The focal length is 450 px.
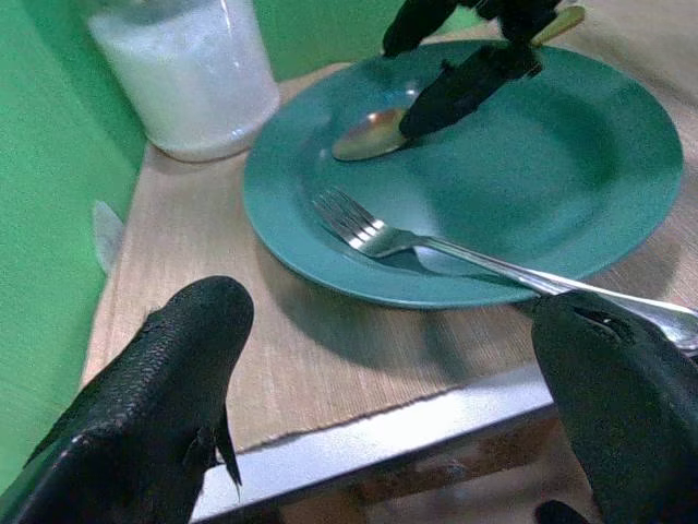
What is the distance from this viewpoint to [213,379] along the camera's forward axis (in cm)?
7.9

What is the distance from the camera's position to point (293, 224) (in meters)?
0.237

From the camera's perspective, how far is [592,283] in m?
0.204

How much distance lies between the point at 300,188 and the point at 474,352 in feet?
0.447

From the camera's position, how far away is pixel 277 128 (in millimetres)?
283

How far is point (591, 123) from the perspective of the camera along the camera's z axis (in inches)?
9.64

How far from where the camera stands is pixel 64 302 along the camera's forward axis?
0.733ft

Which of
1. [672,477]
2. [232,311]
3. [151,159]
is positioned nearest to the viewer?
[672,477]

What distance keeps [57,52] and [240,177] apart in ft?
0.413

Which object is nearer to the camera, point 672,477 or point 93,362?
point 672,477

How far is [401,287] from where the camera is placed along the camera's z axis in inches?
7.40

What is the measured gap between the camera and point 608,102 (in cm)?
24.3

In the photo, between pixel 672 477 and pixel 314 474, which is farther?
pixel 314 474

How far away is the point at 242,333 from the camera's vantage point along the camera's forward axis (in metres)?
0.095

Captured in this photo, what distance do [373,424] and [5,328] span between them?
0.163m

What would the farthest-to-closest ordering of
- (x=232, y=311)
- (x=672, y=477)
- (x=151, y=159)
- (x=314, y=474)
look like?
1. (x=151, y=159)
2. (x=314, y=474)
3. (x=232, y=311)
4. (x=672, y=477)

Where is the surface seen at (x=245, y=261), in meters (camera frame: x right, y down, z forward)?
(-0.060, -0.001, 0.250)

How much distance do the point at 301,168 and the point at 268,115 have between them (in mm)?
77

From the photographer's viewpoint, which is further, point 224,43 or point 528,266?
point 224,43

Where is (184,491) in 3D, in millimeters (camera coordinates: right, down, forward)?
(-27, 36, 70)

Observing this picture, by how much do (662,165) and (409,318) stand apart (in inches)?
5.48

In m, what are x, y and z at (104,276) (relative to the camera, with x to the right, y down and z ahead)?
(-0.145, 0.008, 0.256)

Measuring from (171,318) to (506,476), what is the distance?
3.119 feet
